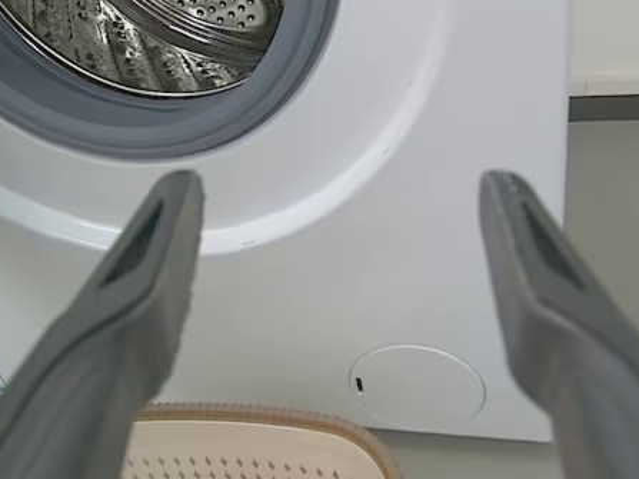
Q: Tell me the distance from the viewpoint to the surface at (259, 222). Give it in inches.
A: 21.8
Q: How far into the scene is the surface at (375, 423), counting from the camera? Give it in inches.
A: 26.4
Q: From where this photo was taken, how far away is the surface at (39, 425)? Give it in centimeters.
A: 7.5
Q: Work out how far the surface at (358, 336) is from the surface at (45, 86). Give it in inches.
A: 12.9
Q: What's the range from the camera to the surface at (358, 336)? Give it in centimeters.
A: 59.6
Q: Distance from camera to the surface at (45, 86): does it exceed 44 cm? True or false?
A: True.
